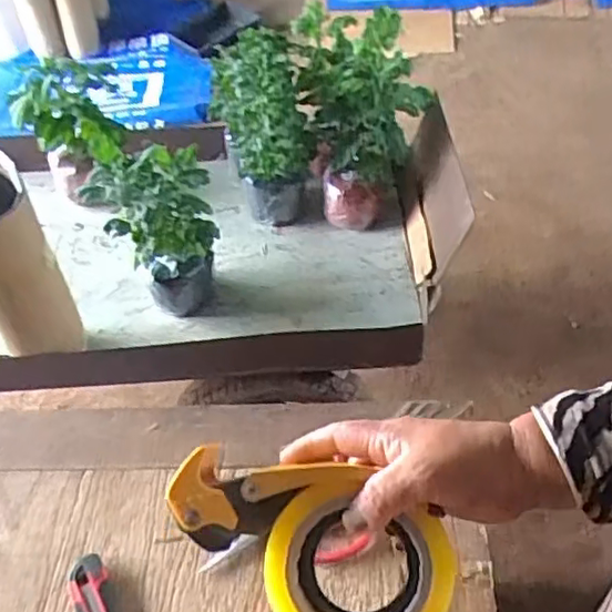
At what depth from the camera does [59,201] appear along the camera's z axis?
1.335 meters

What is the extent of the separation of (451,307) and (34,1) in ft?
4.929

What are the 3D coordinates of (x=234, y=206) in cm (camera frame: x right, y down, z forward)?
(-13.5, -18.8, 134.4)

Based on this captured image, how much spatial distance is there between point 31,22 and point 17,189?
158.8 cm

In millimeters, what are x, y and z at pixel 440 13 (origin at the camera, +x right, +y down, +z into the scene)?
(430, -928, 2257)

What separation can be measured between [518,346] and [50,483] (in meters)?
1.173

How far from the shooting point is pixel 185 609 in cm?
68.4

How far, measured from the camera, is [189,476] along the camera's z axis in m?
0.406

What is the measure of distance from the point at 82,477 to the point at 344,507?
471 millimetres

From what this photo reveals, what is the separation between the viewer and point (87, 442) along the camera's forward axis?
81.1 centimetres

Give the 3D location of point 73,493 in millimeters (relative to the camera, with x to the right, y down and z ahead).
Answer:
(-257, 208, 772)

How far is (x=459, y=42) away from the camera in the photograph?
2.300m

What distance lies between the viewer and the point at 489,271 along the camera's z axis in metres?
1.741

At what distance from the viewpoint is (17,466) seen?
0.802m

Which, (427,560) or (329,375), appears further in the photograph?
(329,375)

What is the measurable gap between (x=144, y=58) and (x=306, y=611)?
6.999ft

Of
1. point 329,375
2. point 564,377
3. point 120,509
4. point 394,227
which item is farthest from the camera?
point 564,377

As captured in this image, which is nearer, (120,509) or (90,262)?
(120,509)

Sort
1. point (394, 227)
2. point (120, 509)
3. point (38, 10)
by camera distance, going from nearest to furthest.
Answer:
point (120, 509) < point (394, 227) < point (38, 10)

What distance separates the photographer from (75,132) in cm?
118.7

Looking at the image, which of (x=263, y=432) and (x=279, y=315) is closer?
(x=263, y=432)

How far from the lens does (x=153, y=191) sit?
3.446 ft

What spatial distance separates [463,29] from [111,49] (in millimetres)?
1142
